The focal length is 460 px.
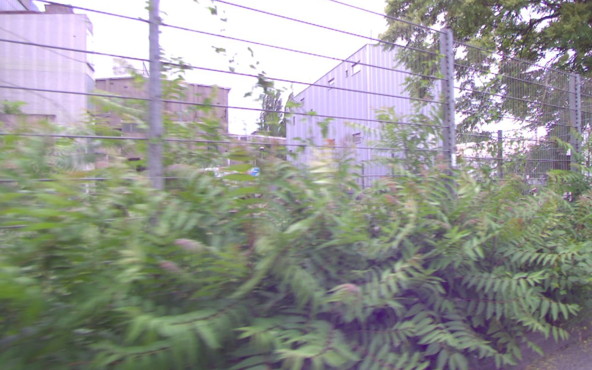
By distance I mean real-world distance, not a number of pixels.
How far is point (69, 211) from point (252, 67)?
4.11 feet

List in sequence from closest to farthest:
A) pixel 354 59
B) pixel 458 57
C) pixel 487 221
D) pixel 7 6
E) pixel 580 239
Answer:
pixel 7 6, pixel 354 59, pixel 458 57, pixel 487 221, pixel 580 239

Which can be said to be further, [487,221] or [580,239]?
[580,239]

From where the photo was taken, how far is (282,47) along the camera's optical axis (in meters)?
3.15

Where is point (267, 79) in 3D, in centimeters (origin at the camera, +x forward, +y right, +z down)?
(286, -17, -63)

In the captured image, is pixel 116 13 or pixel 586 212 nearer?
pixel 116 13

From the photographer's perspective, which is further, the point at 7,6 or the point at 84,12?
the point at 84,12

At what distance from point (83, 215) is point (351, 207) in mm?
1725

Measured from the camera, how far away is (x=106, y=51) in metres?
2.32

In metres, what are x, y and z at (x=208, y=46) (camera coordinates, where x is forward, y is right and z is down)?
(2.83, -0.53, -0.81)

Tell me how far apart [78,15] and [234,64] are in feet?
2.77

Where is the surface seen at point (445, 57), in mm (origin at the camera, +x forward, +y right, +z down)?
(3919, 1321, -1079)

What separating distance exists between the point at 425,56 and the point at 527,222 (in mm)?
2042

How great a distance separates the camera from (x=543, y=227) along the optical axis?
4775 mm

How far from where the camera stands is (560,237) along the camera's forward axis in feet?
17.3

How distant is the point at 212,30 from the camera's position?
268 centimetres

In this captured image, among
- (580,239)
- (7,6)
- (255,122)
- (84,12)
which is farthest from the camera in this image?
(580,239)

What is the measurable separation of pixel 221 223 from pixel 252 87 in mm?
8555

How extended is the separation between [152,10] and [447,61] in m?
2.53

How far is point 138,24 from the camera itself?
2.41 metres

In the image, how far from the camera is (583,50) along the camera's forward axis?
8.51m

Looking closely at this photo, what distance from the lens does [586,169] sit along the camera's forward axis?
197 inches

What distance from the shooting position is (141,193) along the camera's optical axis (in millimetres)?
1888
